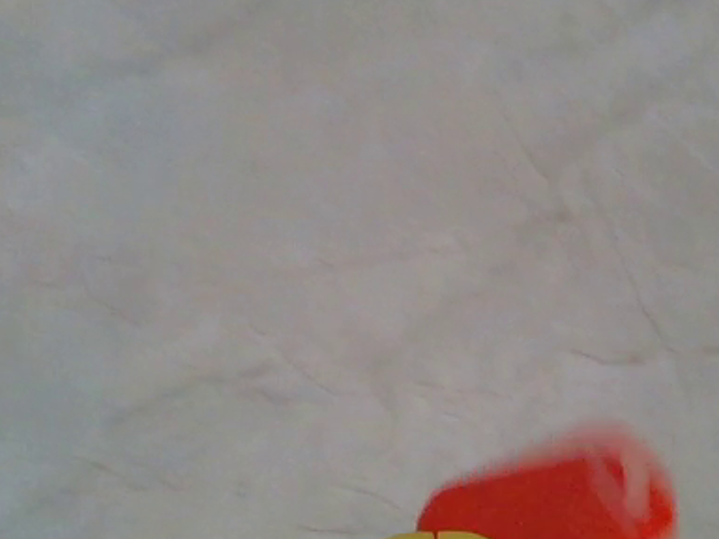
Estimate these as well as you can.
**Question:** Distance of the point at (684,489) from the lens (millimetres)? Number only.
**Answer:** 195

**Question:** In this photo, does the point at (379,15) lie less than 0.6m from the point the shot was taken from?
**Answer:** yep

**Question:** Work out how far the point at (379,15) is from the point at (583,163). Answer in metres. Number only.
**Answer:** 0.12

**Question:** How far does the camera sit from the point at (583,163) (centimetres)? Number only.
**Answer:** 24

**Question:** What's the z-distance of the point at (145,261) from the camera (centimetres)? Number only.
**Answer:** 36

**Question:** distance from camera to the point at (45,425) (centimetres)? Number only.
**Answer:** 37

